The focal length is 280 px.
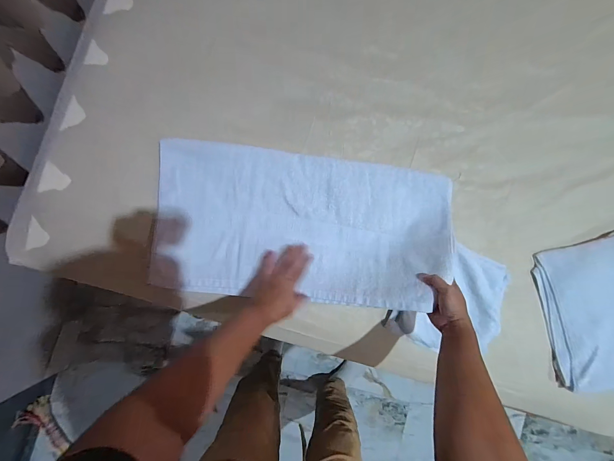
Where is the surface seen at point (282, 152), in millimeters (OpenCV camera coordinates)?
(-55, -175, 623)

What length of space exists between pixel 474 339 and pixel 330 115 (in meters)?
0.54

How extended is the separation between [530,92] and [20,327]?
1540 mm

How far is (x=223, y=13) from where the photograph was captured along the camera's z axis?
0.64m

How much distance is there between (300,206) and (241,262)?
0.18 metres

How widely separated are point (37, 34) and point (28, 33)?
0.02m

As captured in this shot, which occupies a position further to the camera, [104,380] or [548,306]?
[104,380]

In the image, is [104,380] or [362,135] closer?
[362,135]

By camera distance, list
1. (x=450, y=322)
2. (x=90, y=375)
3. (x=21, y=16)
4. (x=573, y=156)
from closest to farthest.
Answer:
(x=450, y=322) < (x=21, y=16) < (x=573, y=156) < (x=90, y=375)

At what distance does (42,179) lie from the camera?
23.21 inches

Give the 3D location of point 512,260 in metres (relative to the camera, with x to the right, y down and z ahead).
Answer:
(0.500, 0.072, 0.679)

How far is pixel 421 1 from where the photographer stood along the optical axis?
636 millimetres

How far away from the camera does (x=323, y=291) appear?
61.1 centimetres

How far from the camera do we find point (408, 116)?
65.5 cm

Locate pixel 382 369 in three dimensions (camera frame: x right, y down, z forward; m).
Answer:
(0.306, 0.563, 1.133)

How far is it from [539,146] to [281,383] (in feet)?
3.70

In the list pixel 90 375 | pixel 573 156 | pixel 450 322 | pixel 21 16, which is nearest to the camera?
pixel 450 322

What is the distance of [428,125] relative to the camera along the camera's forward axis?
0.66 meters

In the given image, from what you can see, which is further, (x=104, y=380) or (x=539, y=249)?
(x=104, y=380)

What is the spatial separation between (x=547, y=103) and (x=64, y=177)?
3.608 ft

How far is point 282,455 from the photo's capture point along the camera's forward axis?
101.8 cm

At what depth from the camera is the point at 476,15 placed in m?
0.65

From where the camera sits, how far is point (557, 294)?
638mm
